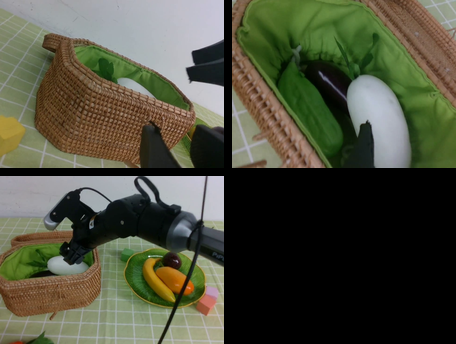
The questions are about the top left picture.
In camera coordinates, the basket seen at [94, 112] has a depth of 28.3 centimetres.
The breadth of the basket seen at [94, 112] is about 27.1 centimetres.
